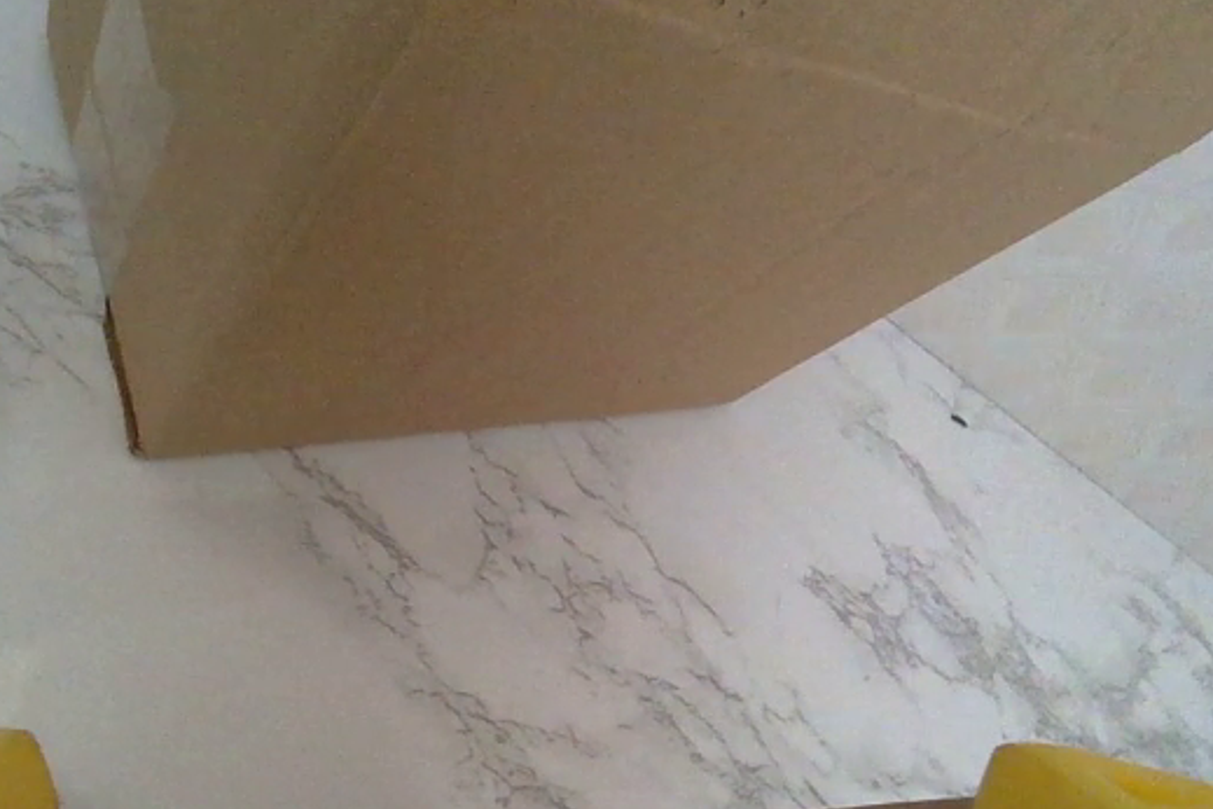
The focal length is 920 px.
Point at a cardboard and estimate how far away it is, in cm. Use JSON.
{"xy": [447, 188], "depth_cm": 14.8}
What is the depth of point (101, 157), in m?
0.223
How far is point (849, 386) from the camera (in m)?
0.413
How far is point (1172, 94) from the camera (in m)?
0.200
